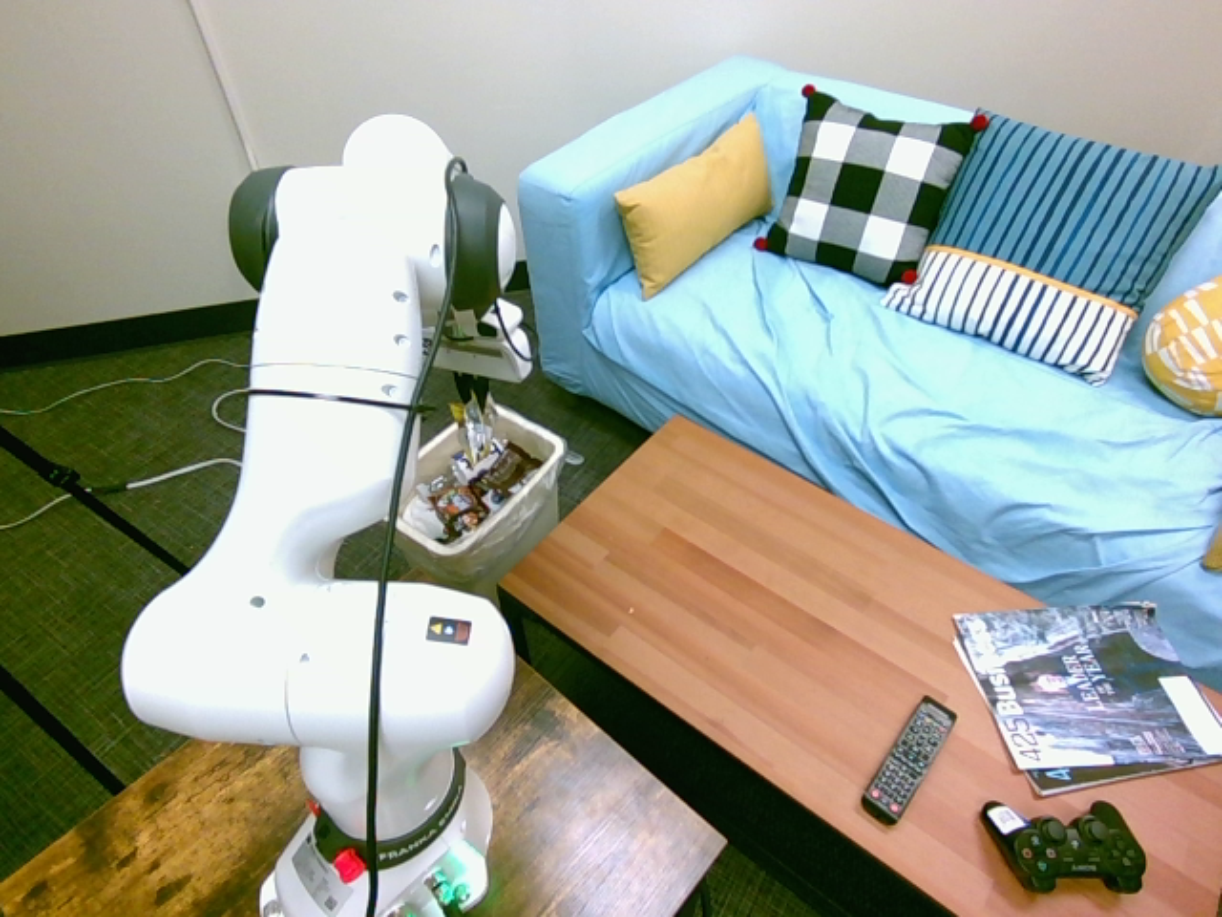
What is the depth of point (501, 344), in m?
1.102
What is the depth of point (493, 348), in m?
1.125
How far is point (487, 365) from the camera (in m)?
1.146
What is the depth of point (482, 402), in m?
1.212
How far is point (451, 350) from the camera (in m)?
1.154
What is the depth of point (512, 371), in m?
1.135
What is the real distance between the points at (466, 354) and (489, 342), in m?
0.060
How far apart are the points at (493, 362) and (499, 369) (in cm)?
1.4
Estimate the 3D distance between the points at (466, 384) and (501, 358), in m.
0.099
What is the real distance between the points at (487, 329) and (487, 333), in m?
0.006
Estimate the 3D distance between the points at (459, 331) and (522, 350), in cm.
9.6
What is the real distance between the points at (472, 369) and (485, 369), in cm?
2.4
